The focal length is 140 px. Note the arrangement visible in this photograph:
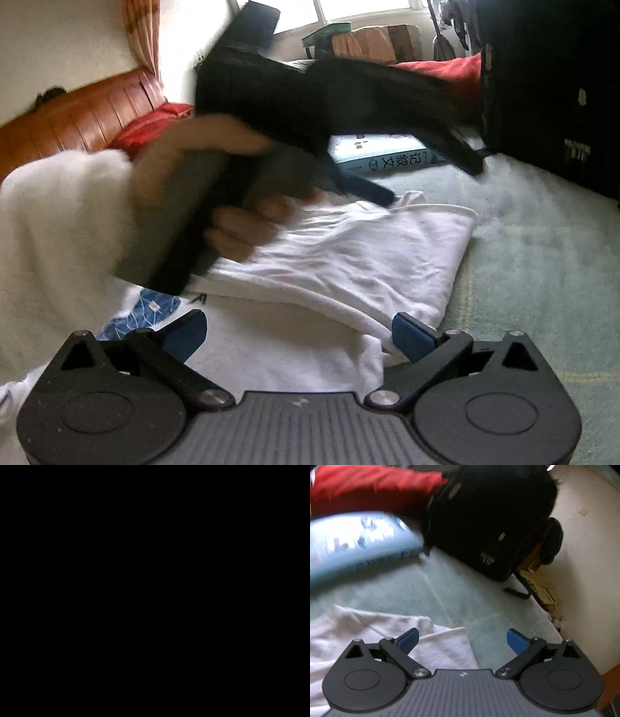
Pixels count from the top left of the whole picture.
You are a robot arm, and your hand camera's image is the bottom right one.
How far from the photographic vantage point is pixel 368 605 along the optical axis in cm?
16.4

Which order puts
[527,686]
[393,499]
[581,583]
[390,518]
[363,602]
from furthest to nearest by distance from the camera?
[581,583]
[393,499]
[390,518]
[363,602]
[527,686]

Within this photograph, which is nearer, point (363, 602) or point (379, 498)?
point (363, 602)

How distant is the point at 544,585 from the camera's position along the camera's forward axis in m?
1.099

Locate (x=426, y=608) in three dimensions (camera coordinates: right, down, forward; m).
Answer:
(-0.056, 0.020, 0.213)

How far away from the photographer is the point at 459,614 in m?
0.244

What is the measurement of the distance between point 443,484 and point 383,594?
0.349 m

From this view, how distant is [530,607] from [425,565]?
0.342m

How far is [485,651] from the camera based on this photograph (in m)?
0.215

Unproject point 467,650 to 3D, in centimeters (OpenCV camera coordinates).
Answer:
(0.6, 7.4, 18.6)

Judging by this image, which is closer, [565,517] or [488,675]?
[488,675]

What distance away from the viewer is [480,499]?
30.4 centimetres

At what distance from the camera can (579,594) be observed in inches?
40.35

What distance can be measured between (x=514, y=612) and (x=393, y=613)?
0.930 ft

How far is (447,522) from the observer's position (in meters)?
0.335

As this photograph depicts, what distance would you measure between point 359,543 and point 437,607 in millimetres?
181

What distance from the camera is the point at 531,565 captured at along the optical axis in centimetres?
118.5
